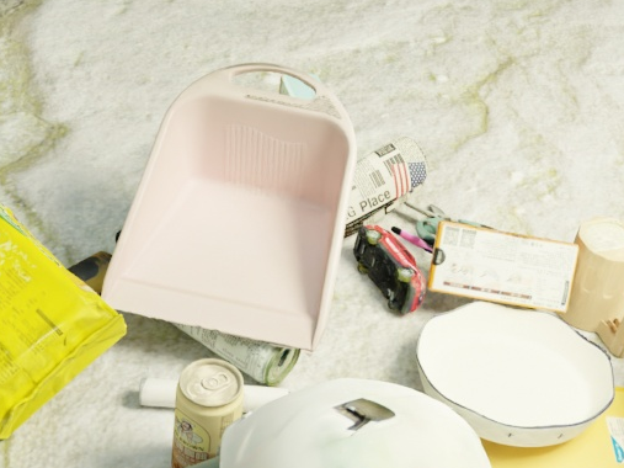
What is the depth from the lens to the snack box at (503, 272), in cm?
121.3
